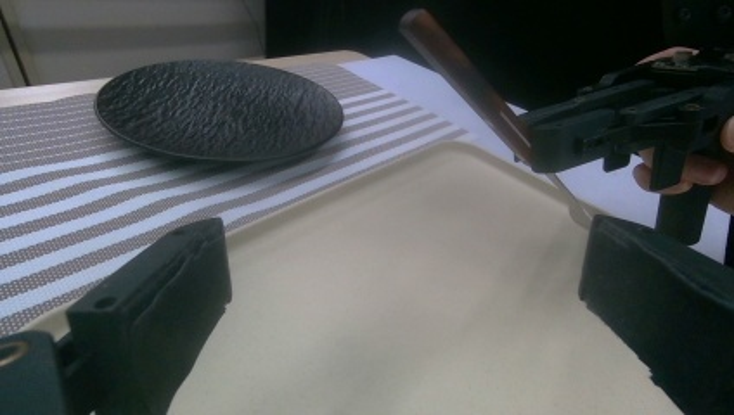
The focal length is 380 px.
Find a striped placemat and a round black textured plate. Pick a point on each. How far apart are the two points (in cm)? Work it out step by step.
Striped placemat: at (96, 196), depth ≈ 24.8 cm
Round black textured plate: at (210, 109), depth ≈ 35.6 cm
Difference in the image plane ≈ 9.1 cm
Depth difference = 35.6 − 24.8 = 10.8 cm
Distance = √(difference in the image plane² + depth difference²) = √(9.1² + 10.8²) = 14.1 cm
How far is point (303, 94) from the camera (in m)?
0.401
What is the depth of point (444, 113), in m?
0.470
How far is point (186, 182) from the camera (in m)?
0.277
